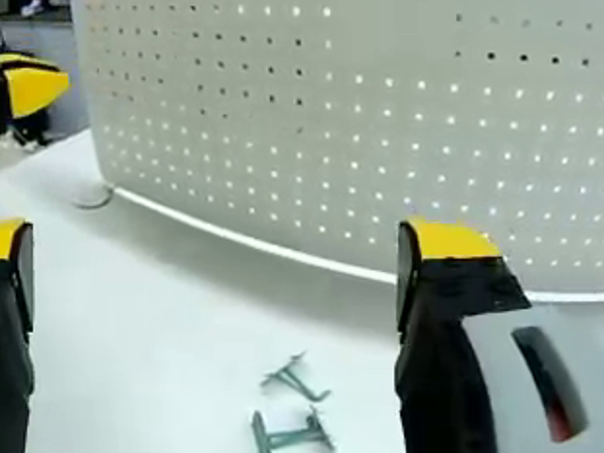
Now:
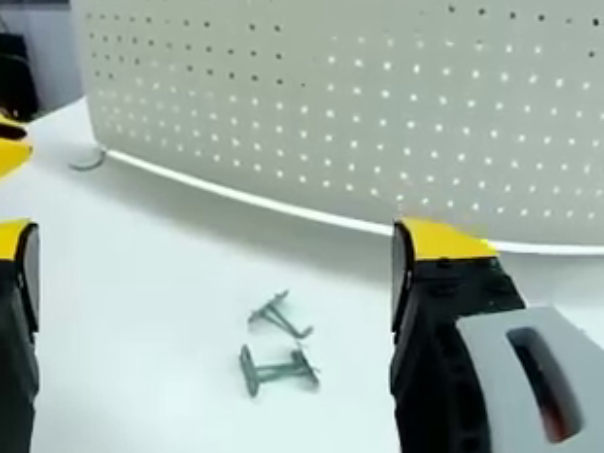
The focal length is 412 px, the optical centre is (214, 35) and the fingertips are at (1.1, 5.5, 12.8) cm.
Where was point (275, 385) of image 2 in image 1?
[288, 451]
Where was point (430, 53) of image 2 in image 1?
[455, 99]
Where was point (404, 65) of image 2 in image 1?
[430, 112]
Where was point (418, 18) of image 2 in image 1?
[441, 60]
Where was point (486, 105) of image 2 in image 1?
[519, 157]
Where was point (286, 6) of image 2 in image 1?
[304, 43]
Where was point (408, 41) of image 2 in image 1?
[433, 86]
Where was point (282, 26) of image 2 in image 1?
[302, 67]
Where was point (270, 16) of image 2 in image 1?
[288, 55]
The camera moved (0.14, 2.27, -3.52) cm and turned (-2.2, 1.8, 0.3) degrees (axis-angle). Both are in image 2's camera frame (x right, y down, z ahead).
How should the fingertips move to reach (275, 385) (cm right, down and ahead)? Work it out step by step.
In image 1: (288, 451)
Lens distortion: too large to triangulate
Estimated depth ≈ 20.9 cm
Right of the camera ≈ 4.3 cm
Down from the camera ≈ 24.7 cm
From the fingertips = (right, down, depth) − fingertips = (4.3, 24.7, 20.9) − (1.1, 5.5, 12.8) = (3.2, 19.2, 8.1) cm
Between the fingers? no
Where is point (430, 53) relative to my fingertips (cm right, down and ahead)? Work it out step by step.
In image 1: (455, 99)
Lens distortion: too large to triangulate
Estimated depth ≈ 29.9 cm
Right of the camera ≈ 17.4 cm
Down from the camera ≈ 1.5 cm
From the fingertips = (right, down, depth) − fingertips = (17.4, 1.5, 29.9) − (1.1, 5.5, 12.8) = (16.3, -4.0, 17.1) cm
Between the fingers? no
